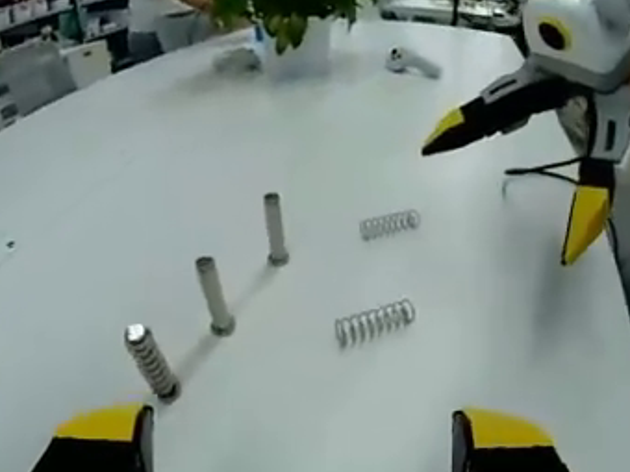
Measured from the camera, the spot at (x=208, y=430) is 19.3 cm away.
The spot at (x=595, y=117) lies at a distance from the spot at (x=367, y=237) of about 20.6 cm.
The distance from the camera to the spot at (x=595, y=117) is 20.2 cm.
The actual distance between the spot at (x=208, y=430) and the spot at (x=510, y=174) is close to 40.1 cm.
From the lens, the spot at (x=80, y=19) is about 312.5 cm away.
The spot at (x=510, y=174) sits 41.0 cm from the camera.
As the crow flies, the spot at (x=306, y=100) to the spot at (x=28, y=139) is 57.9 cm.
